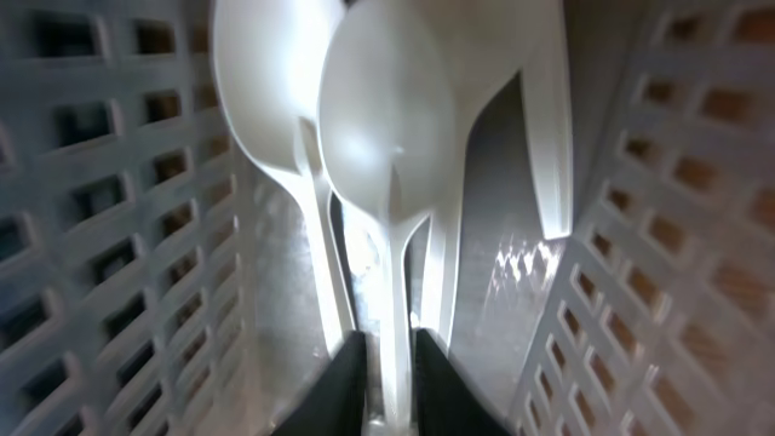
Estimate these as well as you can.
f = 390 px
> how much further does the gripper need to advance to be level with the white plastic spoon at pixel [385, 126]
The white plastic spoon at pixel [385, 126]: 23 millimeters.
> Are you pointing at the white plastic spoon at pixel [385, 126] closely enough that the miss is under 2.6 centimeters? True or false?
false
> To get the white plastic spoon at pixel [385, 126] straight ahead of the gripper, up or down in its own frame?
Move the gripper up.
